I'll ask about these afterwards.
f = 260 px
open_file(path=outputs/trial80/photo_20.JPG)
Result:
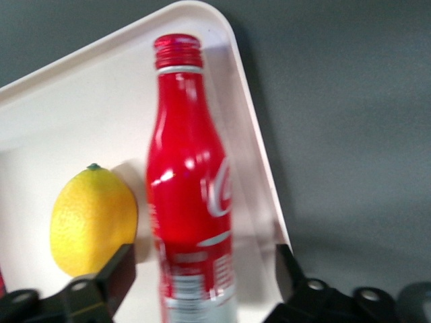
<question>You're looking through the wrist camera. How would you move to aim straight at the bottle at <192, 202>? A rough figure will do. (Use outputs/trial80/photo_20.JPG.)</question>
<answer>Left by 4 millimeters, then up by 34 millimeters.</answer>
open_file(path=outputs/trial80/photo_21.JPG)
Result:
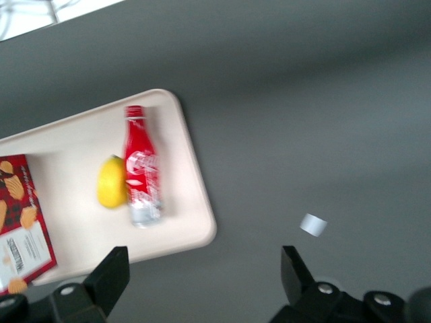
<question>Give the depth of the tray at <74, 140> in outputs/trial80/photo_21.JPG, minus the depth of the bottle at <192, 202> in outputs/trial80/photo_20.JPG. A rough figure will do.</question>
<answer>313 millimeters.</answer>
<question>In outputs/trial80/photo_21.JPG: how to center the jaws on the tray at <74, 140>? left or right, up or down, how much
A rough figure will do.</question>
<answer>Left by 245 millimeters, then up by 51 millimeters.</answer>
